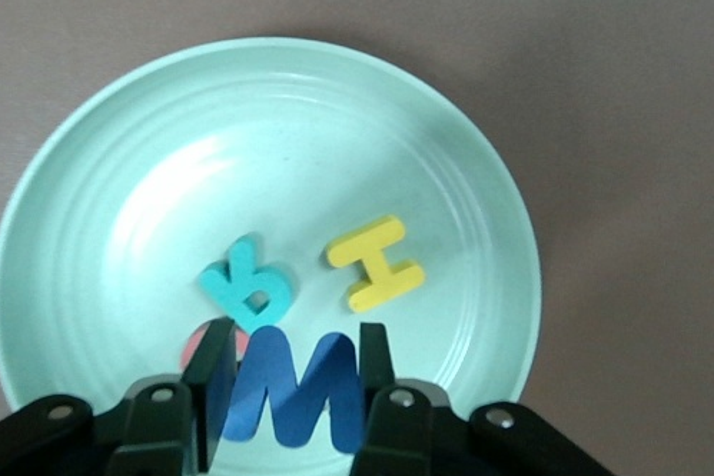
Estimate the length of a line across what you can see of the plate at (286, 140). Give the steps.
Real span ≈ 18.8 cm
Edge pixels: (2, 223), (532, 227)
Span in the image = √((532 − 2)² + (227 − 223)²) = 530 px
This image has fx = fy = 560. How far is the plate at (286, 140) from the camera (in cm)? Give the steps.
Distance = focal length × real span ÷ span in the image = 560 × 18.8 ÷ 530 = 19.9 cm
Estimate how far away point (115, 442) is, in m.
0.108
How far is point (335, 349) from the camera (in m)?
0.148
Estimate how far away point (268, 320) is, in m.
0.218
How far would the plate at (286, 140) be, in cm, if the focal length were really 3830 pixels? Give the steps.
Distance = focal length × real span ÷ span in the image = 3830 × 18.8 ÷ 530 = 135.9 cm
